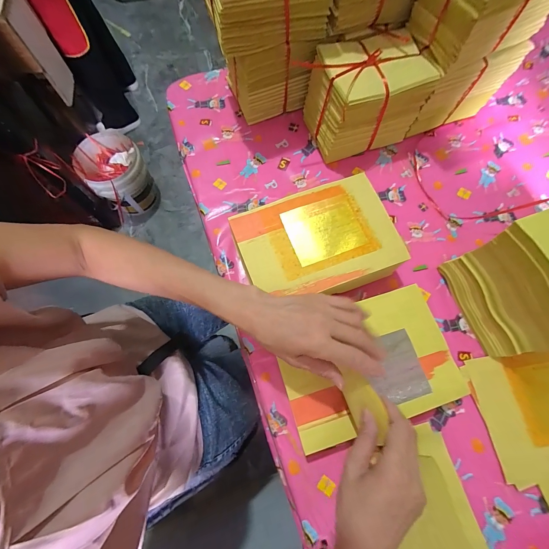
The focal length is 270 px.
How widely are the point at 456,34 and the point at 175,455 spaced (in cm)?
73.8

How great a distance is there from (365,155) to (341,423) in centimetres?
46.1

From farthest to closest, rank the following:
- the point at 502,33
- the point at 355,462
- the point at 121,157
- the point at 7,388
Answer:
the point at 121,157
the point at 502,33
the point at 355,462
the point at 7,388

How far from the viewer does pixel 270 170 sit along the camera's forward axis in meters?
0.51

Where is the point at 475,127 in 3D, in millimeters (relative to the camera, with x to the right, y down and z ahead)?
(404, -296, 548)

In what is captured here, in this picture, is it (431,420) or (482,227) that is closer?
(431,420)

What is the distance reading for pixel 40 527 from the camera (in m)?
0.18

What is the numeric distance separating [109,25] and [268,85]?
1.99 m

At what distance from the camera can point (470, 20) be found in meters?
0.35

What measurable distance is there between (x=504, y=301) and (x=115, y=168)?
1342 millimetres

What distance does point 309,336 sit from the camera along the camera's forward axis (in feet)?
0.88

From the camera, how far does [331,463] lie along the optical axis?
37.4 cm

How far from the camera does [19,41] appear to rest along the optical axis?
0.87m

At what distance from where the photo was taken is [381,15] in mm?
425

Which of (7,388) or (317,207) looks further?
(317,207)

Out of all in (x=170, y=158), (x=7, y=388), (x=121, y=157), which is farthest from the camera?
(x=170, y=158)

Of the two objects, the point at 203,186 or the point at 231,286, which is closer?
the point at 231,286

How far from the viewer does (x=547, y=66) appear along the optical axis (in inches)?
23.27

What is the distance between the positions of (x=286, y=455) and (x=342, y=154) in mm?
503

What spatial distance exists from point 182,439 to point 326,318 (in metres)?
0.34

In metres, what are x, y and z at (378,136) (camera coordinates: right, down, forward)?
(0.187, -0.247, 0.490)

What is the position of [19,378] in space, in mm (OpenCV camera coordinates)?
(-194, 79, 208)

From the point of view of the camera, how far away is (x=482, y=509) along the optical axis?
1.177ft
